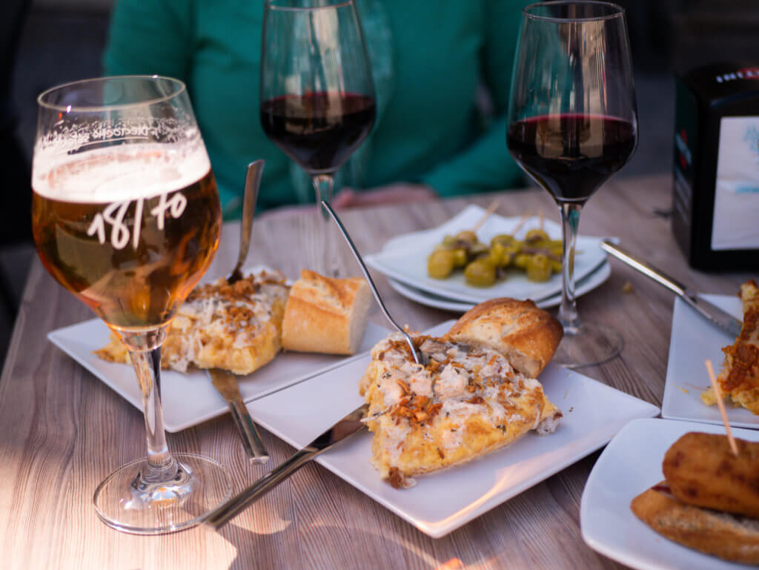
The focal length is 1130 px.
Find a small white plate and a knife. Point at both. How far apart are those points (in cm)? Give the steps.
Small white plate: pixel (466, 479), depth ≈ 48.8 cm
Knife: pixel (286, 469), depth ≈ 47.9 cm
Gap in the image plane ≈ 7.7 cm
Depth gap = 48.8 - 47.9 = 0.9 cm
Total distance = √(gap in the image plane² + depth gap²) = √(7.7² + 0.9²) = 7.8 cm
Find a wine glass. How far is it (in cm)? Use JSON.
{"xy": [130, 258], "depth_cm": 45.2}
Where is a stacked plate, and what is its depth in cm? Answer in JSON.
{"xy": [463, 293], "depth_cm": 67.9}
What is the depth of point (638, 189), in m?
0.919
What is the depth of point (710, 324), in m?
0.622
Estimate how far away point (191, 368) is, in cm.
59.6
